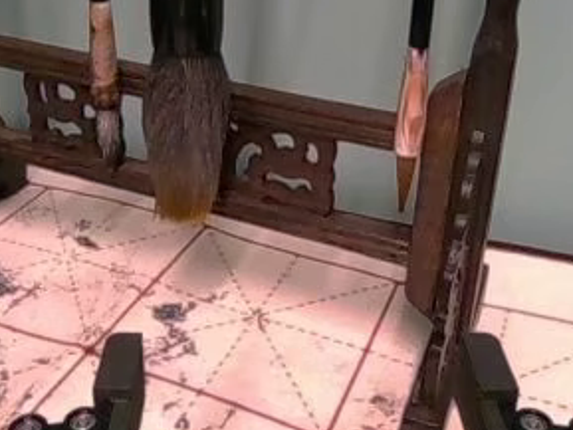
Q: Which one is farther, camera-wise: the surface at (240, 238) or the surface at (464, 260)?
[a] the surface at (240, 238)
[b] the surface at (464, 260)
A: [a] the surface at (240, 238)
Q: Which one is farther, camera-wise: the surface at (332, 256) or the surface at (201, 391)?
[a] the surface at (201, 391)
[b] the surface at (332, 256)
A: [b] the surface at (332, 256)
Q: Please verify whether the lens is less than 24 centimetres from the surface at (540, 46).
[a] No
[b] Yes
A: [a] No
Q: What depth does the camera see the surface at (14, 310) at?
[a] 74 centimetres
[b] 34 centimetres
A: [b] 34 centimetres
